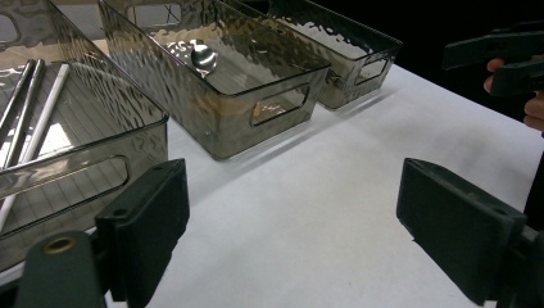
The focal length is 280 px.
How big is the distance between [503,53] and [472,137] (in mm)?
176

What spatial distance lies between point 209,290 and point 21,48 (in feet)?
1.139

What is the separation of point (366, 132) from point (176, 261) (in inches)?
10.82

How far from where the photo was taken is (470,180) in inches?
13.01

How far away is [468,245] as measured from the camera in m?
0.070

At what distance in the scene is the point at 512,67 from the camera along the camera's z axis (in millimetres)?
207

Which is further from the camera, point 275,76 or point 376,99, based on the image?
point 376,99

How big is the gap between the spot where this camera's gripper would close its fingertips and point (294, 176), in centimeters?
16.8

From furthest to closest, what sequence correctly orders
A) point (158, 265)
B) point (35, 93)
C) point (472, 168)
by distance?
1. point (472, 168)
2. point (35, 93)
3. point (158, 265)

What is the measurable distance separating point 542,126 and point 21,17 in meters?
0.559

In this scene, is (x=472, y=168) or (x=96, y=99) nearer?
(x=96, y=99)

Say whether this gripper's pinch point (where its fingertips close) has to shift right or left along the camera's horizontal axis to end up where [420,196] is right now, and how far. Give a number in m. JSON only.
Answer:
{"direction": "right", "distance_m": 0.036}

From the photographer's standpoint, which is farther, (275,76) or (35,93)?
(275,76)

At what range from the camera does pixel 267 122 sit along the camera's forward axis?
0.287m

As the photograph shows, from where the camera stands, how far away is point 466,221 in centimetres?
7.0

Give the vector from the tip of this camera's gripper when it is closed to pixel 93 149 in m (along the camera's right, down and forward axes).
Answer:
(-0.114, -0.009, 0.047)

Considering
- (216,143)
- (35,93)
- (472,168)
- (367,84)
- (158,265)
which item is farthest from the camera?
(367,84)

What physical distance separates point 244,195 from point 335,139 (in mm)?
147

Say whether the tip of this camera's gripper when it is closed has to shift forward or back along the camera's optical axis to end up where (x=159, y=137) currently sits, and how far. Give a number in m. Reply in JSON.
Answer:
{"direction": "forward", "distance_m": 0.080}

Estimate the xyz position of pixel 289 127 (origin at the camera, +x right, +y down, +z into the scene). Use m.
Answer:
(0.022, -0.031, 0.333)

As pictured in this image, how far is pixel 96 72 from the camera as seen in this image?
26.6cm

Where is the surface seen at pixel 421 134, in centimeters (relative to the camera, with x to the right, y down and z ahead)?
(21.2, -2.8, 38.9)

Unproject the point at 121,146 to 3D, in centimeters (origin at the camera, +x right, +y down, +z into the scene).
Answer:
(-9.4, -0.4, 17.4)

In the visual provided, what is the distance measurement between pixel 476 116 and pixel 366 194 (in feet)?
1.098

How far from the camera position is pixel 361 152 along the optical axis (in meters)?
0.330

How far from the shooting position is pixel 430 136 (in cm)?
38.8

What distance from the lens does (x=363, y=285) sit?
0.208m
